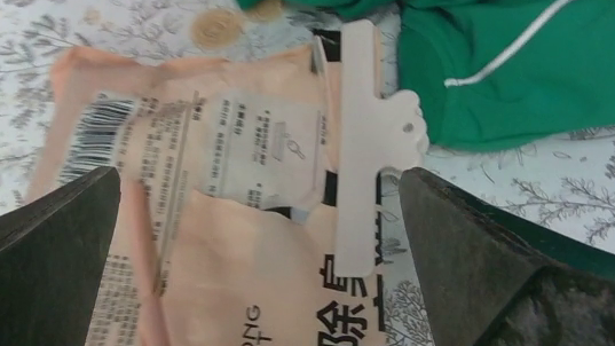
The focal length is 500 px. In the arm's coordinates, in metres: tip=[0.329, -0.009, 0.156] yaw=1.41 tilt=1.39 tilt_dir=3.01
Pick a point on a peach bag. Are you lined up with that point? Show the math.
Peach bag: at (252, 297)
Where the gripper would land if lowered vertically: (300, 265)
Offset right in the picture ≈ -0.024 m
Offset up in the picture ≈ -0.014 m
Picture right, in the arm's axes = (cos(yaw), sin(yaw)) = (cos(1.41), sin(1.41)) = (0.160, 0.987)
Picture up, in the arm's axes = (-sin(yaw), cos(yaw)) = (-0.987, 0.160)
Move = offset right · picture right + offset up · picture up = -0.024 · (0.160, 0.987) + (-0.014) · (-0.987, 0.160) = (0.010, -0.026) m
Goal = tip + move = (0.329, -0.009) + (0.010, -0.026) = (0.339, -0.035) m
Distance to move = √(0.010² + (-0.026)²) = 0.028 m
Lined up (within 0.02 m)? 0.028 ≥ 0.02, so no
